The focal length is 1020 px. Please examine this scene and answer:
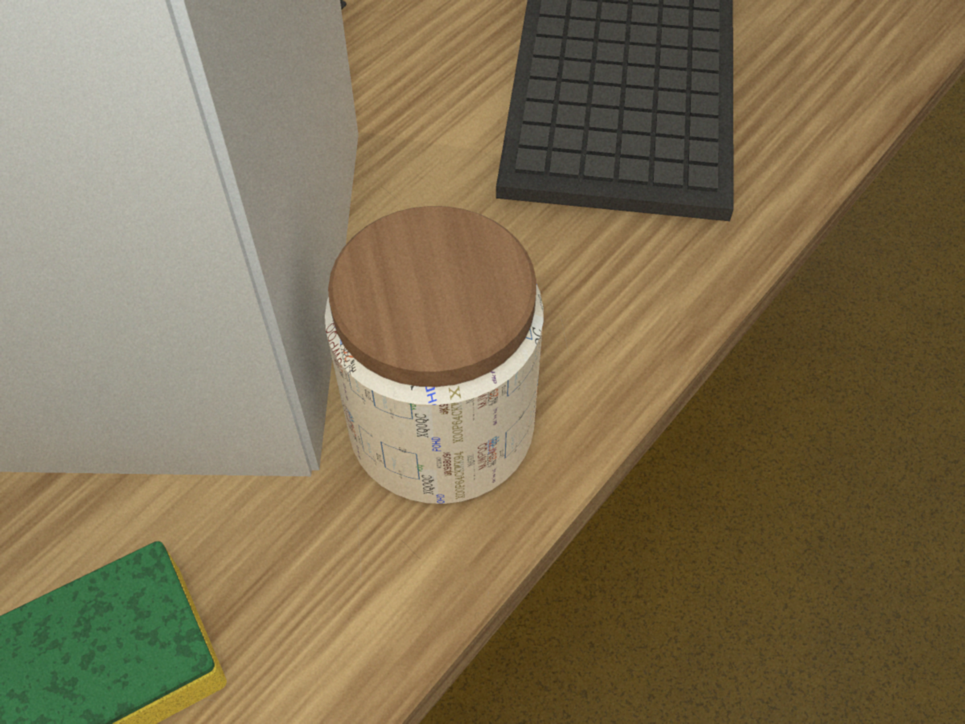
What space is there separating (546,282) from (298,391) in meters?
0.169

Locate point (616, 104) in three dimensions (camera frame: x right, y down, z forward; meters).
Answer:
(0.077, -0.149, 0.593)

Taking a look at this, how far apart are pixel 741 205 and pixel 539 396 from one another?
0.171 metres

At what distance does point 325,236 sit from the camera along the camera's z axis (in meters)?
0.489

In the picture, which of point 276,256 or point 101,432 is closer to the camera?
point 276,256

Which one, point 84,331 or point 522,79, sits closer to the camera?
point 84,331

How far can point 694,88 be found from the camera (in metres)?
0.600

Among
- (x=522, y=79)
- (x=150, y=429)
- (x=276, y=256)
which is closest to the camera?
(x=276, y=256)

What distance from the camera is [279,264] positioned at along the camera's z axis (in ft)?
1.264

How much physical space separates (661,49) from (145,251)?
1.262 ft

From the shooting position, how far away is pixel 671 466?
1.178 m

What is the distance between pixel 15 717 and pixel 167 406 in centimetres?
13.1

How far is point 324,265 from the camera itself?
48.8 cm

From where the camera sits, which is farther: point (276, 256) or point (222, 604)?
point (222, 604)

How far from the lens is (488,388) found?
0.396 metres

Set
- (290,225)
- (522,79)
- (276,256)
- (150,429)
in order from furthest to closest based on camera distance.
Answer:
(522,79), (150,429), (290,225), (276,256)

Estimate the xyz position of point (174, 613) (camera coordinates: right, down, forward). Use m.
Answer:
(-0.124, 0.101, 0.413)

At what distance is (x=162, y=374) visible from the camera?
1.336 ft

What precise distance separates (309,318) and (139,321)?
8.8 centimetres

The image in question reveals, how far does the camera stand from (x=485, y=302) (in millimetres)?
395

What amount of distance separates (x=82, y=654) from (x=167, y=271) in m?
0.163

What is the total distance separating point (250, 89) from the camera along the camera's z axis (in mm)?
336

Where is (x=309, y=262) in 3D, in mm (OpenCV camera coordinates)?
(-76, -43, 448)
